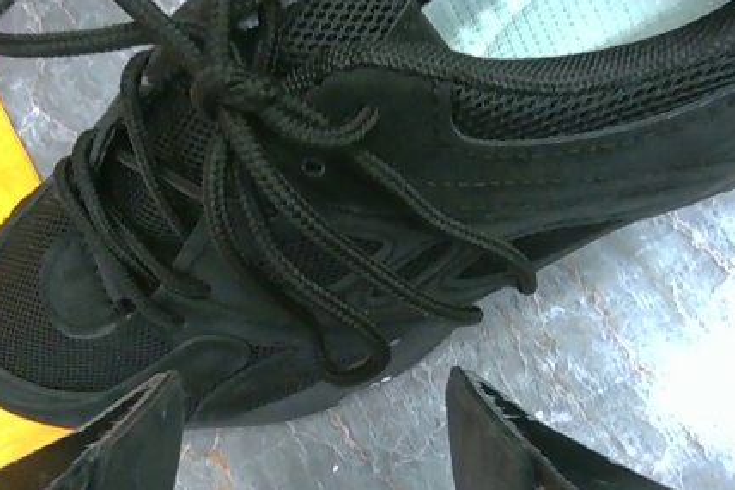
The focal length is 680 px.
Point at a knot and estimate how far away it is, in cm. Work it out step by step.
Location: (222, 85)
Opposite edges: (192, 96), (260, 80)
Size in pixels = √((260 − 192)² + (96 − 80)²) = 70 px
Actual size ≈ 1.1 cm
Distance = focal length × actual size ÷ size in pixels = 680 × 1.1 ÷ 70 = 10.7 cm
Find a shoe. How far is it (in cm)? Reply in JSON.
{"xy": [368, 133], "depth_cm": 11.5}
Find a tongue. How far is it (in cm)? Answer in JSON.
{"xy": [364, 7], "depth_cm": 12.0}
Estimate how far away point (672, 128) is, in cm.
11.4
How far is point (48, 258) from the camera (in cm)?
17.6
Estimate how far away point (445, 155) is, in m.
0.119
